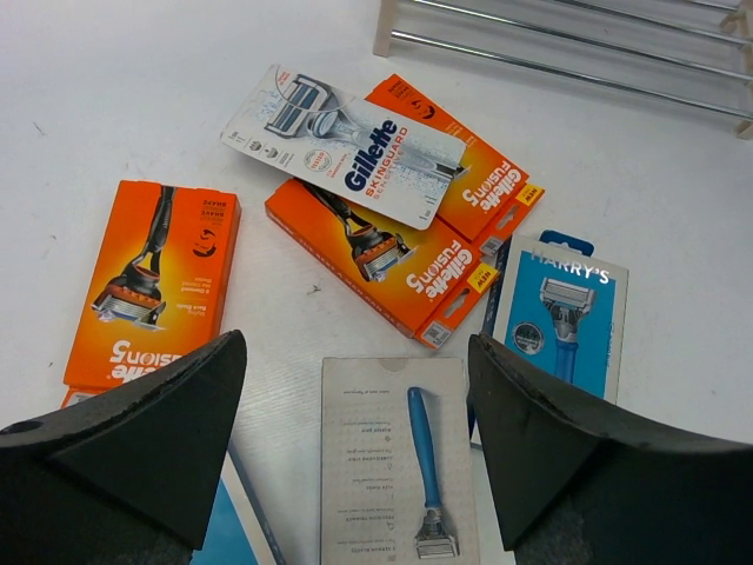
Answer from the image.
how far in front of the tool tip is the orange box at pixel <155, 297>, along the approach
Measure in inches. 5.6 in
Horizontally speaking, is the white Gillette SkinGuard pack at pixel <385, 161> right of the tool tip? yes
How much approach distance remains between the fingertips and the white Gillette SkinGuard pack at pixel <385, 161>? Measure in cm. 26.2 cm
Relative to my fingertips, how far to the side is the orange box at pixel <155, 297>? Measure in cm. 17.1 cm left
